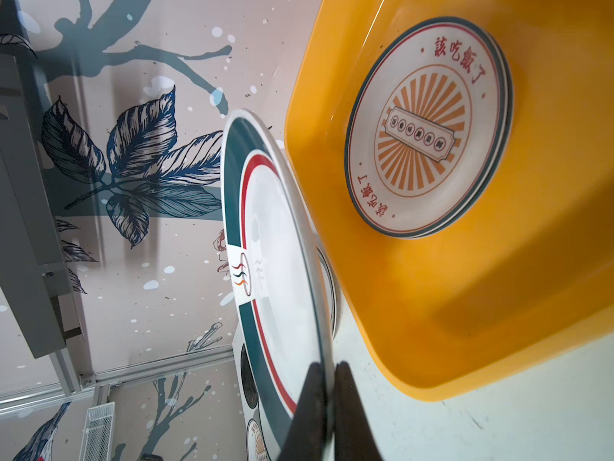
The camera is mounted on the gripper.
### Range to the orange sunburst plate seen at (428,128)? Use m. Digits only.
0.224

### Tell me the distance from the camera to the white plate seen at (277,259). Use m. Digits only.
0.172

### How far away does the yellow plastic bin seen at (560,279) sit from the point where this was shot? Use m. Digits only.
0.152

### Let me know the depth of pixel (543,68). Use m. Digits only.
0.161

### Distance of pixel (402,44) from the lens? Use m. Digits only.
0.242

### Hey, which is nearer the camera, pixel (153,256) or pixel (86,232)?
pixel (86,232)

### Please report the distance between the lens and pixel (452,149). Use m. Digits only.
0.203

